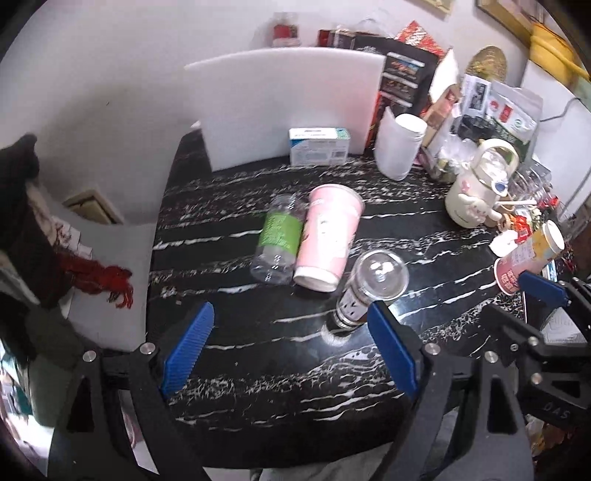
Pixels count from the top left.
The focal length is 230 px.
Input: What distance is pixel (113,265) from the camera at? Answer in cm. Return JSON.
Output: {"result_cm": 65}
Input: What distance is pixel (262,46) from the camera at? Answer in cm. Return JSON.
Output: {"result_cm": 41}
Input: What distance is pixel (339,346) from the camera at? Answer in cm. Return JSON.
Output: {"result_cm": 28}
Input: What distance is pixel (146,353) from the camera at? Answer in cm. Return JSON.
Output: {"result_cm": 6}
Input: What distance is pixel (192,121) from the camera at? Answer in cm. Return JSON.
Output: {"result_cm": 56}
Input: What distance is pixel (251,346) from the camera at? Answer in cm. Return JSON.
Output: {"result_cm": 28}
